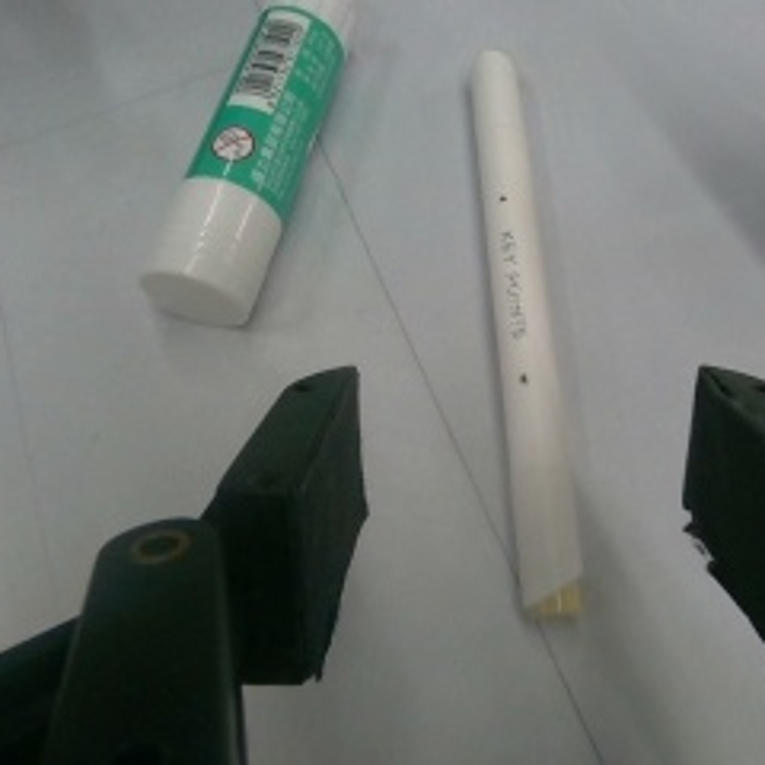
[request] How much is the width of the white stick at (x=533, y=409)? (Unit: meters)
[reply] 0.011 meters
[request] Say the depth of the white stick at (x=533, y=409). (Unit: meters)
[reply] 0.146 meters
